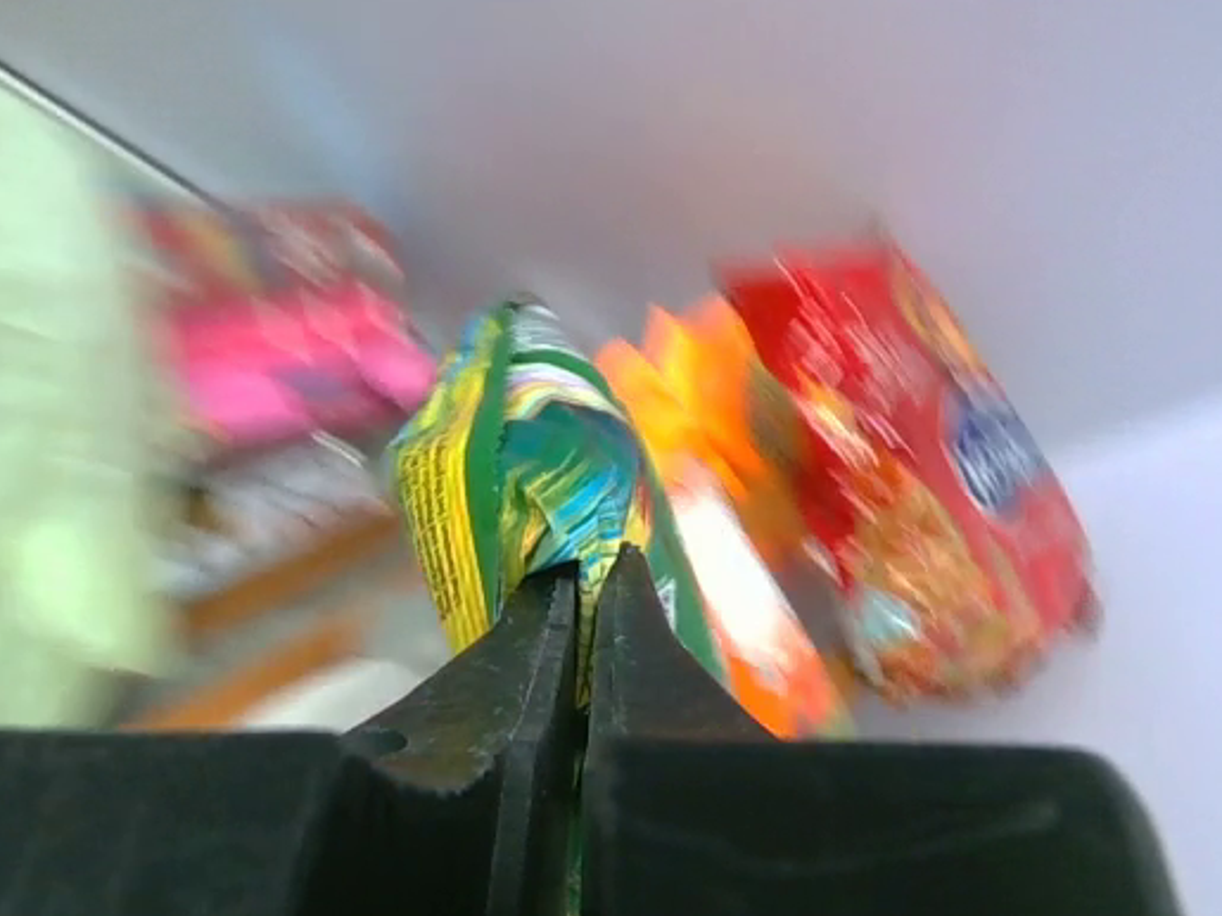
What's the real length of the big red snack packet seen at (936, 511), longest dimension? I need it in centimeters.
approx. 22.2 cm

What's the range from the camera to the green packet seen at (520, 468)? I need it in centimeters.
approx. 14.1 cm

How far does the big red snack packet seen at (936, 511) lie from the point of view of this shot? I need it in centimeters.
approx. 40.0 cm

